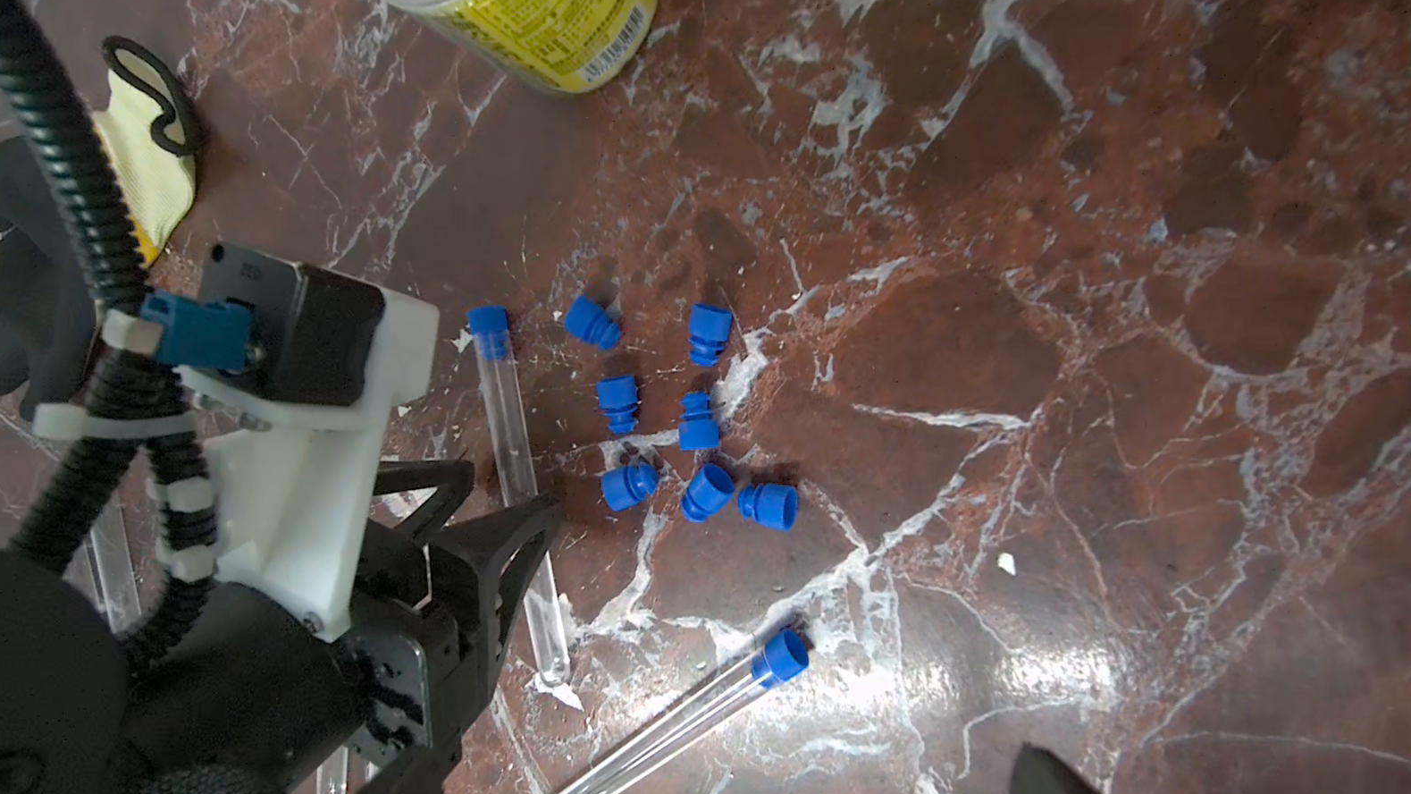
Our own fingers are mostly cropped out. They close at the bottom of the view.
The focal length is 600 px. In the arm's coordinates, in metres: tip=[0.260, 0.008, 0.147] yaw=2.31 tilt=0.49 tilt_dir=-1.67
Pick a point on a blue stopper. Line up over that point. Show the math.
Blue stopper: pixel (714, 485)
Spot straight below the gripper: (852, 532)
Error right in the image ≈ -0.050 m
Error up in the image ≈ 0.015 m
Image right, in the arm's axes = (cos(yaw), sin(yaw)) = (cos(2.31), sin(2.31)) = (-0.674, 0.739)
Image up, in the arm's axes = (-sin(yaw), cos(yaw)) = (-0.739, -0.674)
Move = error right × image right + error up × image up = -0.050 × (-0.674, 0.739) + 0.015 × (-0.739, -0.674) = (0.023, -0.047) m
Goal = tip + move = (0.260, 0.008) + (0.023, -0.047) = (0.283, -0.039) m
Length of the move = √(0.023² + (-0.047)²) = 0.052 m
Lined up already (within 0.02 m)? 0.052 ≥ 0.02, so no
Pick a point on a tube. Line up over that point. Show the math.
Tube: pixel (773, 664)
Spot straight below the gripper: (852, 532)
Error right in the image ≈ -0.026 m
Error up in the image ≈ -0.047 m
Image right, in the arm's axes = (cos(yaw), sin(yaw)) = (cos(2.31), sin(2.31)) = (-0.674, 0.739)
Image up, in the arm's axes = (-sin(yaw), cos(yaw)) = (-0.739, -0.674)
Move = error right × image right + error up × image up = -0.026 × (-0.674, 0.739) + (-0.047) × (-0.739, -0.674) = (0.052, 0.012) m
Goal = tip + move = (0.260, 0.008) + (0.052, 0.012) = (0.312, 0.020) m
Length of the move = √(0.052² + 0.012²) = 0.053 m
Lined up already (within 0.02 m)? 0.053 ≥ 0.02, so no
